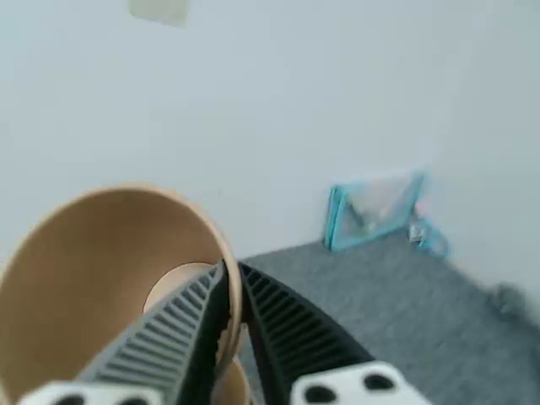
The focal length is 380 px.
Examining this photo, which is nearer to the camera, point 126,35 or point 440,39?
point 126,35

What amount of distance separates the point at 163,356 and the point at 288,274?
0.371 m

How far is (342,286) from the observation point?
45.8 centimetres

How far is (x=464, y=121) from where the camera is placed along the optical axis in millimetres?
596

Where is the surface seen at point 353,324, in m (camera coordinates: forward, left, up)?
(0.425, -0.099, -0.137)

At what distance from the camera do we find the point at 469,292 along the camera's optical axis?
507mm

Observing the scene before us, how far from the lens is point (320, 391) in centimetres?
7.1

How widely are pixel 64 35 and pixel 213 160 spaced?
0.220m

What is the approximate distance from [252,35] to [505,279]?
0.479 metres

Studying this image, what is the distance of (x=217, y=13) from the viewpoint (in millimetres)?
392

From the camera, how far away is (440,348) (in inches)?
17.09

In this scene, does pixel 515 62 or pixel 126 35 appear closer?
pixel 126 35

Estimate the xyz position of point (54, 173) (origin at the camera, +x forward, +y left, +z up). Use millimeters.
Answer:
(423, 230, 31)

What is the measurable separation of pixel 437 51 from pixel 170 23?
38.0 centimetres

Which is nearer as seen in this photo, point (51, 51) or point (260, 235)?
point (51, 51)

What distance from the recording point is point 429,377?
405 millimetres

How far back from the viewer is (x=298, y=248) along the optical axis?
0.485 m
